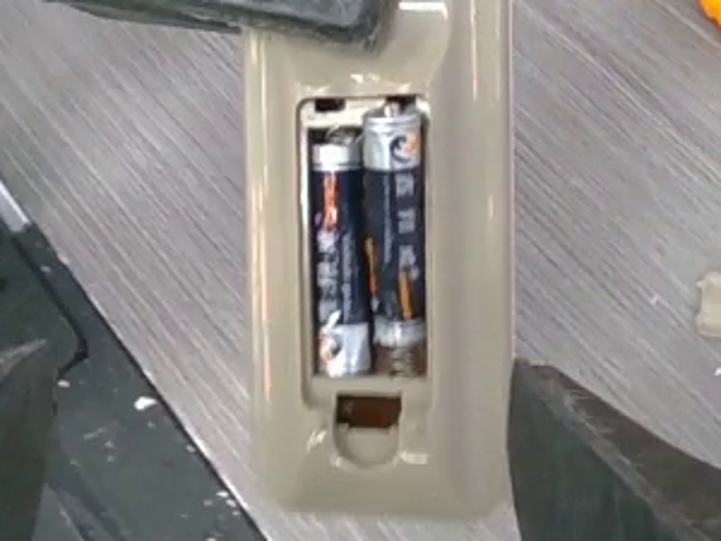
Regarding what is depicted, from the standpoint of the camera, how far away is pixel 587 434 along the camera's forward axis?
0.113m

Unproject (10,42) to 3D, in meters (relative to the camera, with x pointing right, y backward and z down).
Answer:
(-0.170, -0.491, -0.110)

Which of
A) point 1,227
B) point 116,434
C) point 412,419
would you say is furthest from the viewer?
point 1,227

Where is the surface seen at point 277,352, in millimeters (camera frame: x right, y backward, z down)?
(-16, -190, 15)

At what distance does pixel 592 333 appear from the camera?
400mm

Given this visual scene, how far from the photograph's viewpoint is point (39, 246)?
1.518 feet

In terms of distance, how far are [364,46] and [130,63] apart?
1.037ft

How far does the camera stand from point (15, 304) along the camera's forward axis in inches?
17.71

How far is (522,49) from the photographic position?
1.413ft

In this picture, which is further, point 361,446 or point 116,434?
point 116,434

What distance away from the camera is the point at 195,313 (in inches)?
17.28

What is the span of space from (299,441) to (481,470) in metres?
0.033

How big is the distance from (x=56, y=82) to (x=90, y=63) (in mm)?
19

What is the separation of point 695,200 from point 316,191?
25.5cm

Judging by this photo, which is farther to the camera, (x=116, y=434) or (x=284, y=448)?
(x=116, y=434)

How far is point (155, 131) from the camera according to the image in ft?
1.517

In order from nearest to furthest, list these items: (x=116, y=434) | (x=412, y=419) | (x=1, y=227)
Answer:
1. (x=412, y=419)
2. (x=116, y=434)
3. (x=1, y=227)

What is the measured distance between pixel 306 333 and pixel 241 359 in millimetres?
246

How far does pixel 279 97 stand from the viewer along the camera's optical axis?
0.610 feet

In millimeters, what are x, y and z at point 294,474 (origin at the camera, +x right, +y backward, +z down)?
(-13, -193, 38)

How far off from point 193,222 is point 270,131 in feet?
0.877

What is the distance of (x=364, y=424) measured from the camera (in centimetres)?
19.0
